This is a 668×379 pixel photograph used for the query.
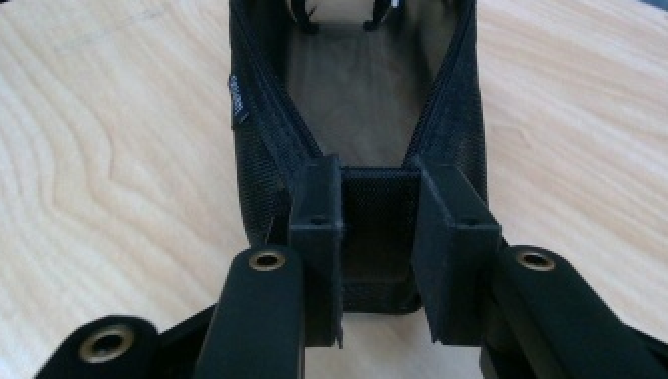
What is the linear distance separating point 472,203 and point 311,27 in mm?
210

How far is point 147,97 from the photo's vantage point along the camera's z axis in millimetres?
238

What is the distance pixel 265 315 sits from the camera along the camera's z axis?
0.200 feet

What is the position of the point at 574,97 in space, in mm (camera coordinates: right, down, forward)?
(137, -53, 245)

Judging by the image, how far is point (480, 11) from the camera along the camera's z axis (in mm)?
301

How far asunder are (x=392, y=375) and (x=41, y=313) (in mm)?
130

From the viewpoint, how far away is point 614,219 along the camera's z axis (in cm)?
19.3

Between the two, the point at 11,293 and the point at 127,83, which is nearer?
the point at 11,293

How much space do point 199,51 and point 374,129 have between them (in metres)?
0.124

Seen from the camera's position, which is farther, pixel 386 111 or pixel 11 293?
pixel 386 111

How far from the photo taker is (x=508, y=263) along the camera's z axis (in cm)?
7.1

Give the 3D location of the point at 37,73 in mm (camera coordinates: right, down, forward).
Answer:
(-173, -68, 250)

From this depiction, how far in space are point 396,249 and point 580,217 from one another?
135 mm

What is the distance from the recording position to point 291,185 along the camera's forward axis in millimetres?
98

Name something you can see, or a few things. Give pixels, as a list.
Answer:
- black mesh pouch [360,105]

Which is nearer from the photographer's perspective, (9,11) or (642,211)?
(642,211)

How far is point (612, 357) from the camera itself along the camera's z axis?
0.053 meters

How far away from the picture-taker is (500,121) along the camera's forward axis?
0.759 ft
